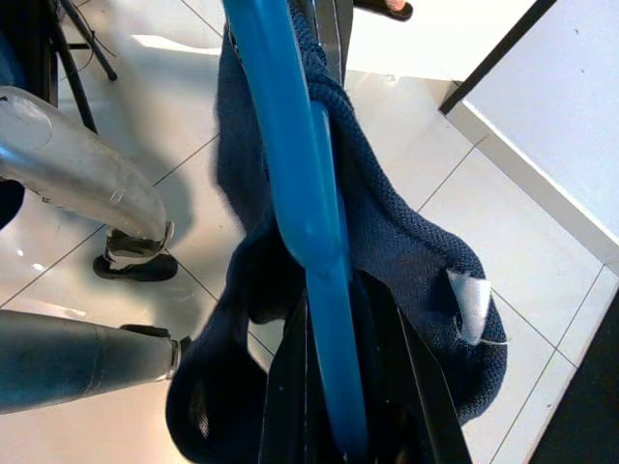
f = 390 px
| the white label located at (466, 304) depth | 9.2cm |
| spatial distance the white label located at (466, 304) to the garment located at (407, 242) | 2.0cm |
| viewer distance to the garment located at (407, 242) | 9.4cm |
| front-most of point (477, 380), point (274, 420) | point (274, 420) |
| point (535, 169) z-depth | 104.3cm |
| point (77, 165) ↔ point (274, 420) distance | 43.7cm |
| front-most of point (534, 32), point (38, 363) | point (38, 363) |
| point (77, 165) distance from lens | 41.4cm |
